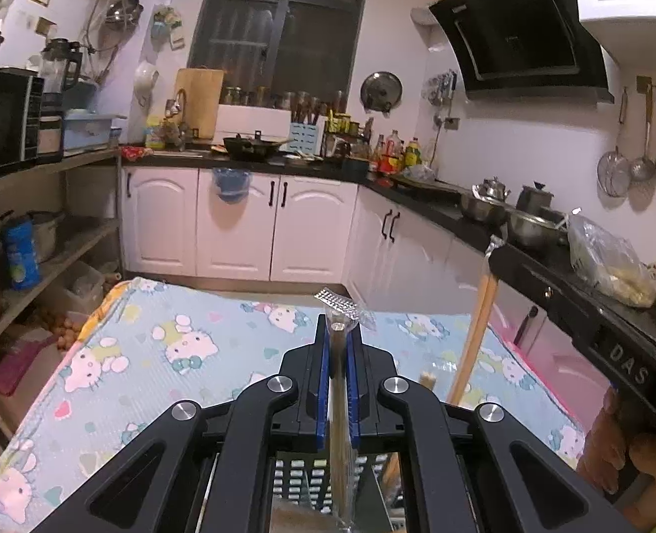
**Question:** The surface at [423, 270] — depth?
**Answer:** 98.3 centimeters

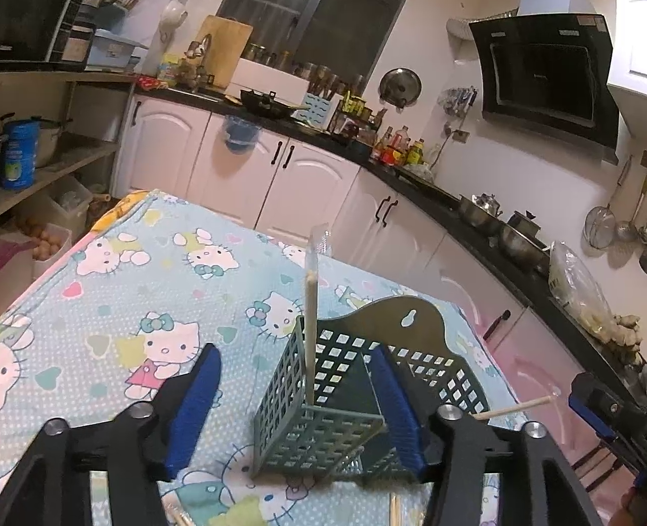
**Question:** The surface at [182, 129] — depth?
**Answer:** 130.6 centimeters

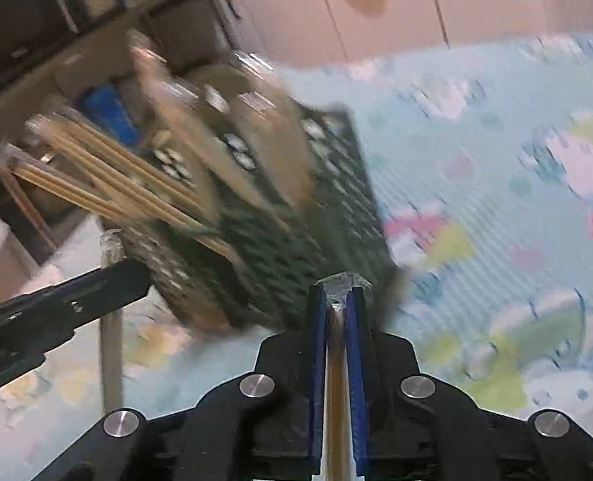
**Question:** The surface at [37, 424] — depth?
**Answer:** 30.8 centimeters

